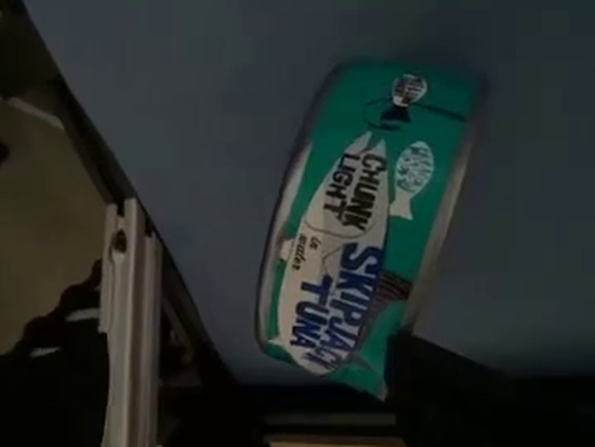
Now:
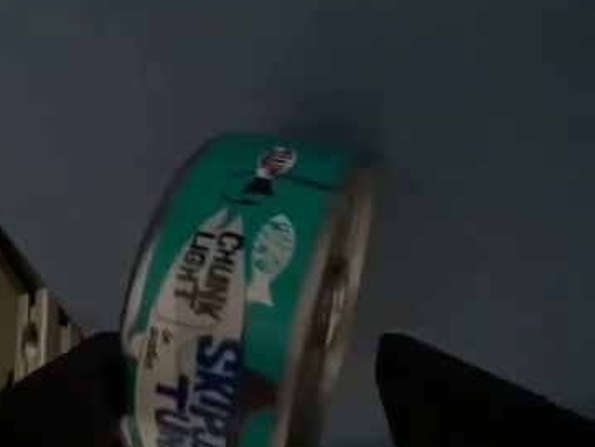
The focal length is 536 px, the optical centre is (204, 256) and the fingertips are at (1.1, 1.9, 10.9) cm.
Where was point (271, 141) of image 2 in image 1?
[391, 67]
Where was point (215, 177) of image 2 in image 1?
[355, 103]
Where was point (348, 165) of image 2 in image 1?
[475, 96]
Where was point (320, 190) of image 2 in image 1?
[453, 119]
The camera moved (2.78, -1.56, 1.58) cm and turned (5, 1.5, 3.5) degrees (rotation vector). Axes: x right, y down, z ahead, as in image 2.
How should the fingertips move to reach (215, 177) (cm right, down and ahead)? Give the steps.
Match in image 1: (355, 103)
Lens distortion: small
Without the rotation = (355, 103) rotated by (-5, -1.5, -3.5) degrees = (329, 145)
Parallax in x = 329 - 215 = 114 px
Pixels from centre = 329 - 204 = 125 px
Depth = (focal length · move right - pixels from centre · move ahead) / parallax = (536 · 2.78 - 125 · 1.58) / 114 = (1490.08 - 197.5) / 114 = 1292.58 / 114 = 11.3 cm
Right of the camera = (x - centre x) · depth / focal length = (215 - 204) · 11.3 / 536 = 0.2 cm
Down from the camera = (y - centre y) · depth / focal length = (177 - 256) · 11.3 / 536 = -1.7 cm
From the fingertips = (right, down, depth) - fingertips = (0.2, -1.7, 11.3) - (1.1, 1.9, 10.9) = (-0.9, -3.6, 0.4) cm
Between the fingers? no
